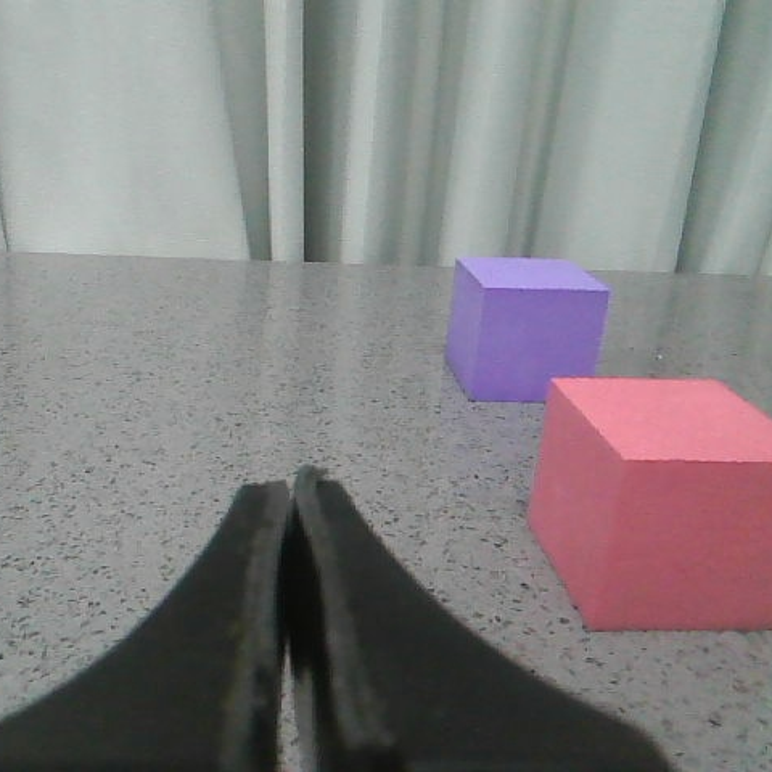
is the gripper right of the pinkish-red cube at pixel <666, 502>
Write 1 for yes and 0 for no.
0
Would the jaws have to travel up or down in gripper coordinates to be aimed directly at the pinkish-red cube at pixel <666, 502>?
down
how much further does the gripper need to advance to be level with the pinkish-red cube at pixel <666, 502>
about 99 millimeters
